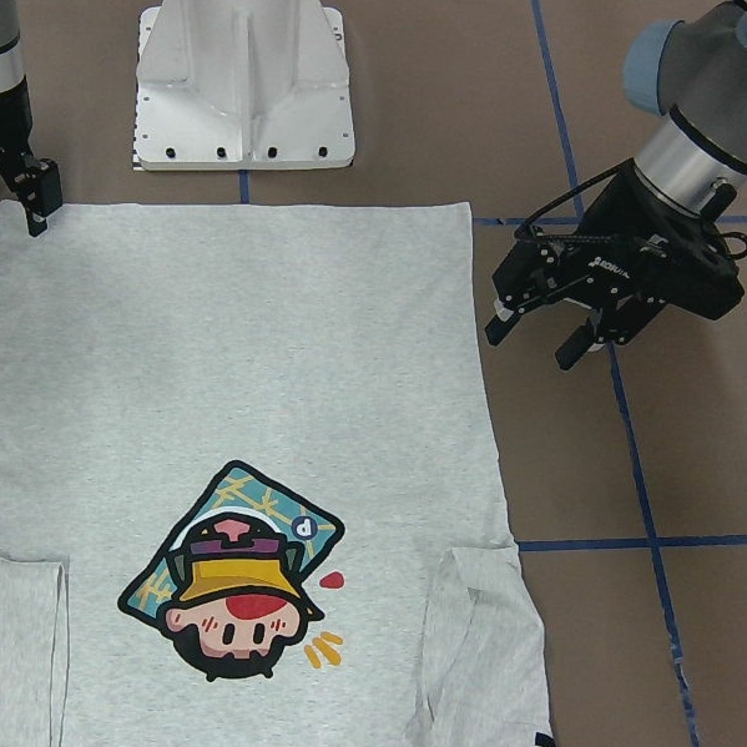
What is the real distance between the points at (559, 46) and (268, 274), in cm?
53.1
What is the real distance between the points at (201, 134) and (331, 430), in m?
0.415
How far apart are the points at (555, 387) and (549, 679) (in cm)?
31.0
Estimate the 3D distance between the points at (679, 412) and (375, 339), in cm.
33.3
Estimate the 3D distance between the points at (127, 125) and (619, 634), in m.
0.803
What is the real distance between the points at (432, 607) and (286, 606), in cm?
13.8
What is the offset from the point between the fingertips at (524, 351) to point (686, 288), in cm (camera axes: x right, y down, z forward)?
7.0, -2.6, -16.3
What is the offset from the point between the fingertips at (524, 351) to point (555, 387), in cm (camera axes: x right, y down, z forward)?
7.7, 2.1, 17.3
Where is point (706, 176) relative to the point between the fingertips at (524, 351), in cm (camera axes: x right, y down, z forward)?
8.7, -10.4, -15.7
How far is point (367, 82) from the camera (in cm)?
109.8
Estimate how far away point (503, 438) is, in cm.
90.0
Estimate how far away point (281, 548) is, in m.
0.837
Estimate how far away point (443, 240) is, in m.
1.005
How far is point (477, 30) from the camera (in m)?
1.147
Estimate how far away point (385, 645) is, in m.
0.798
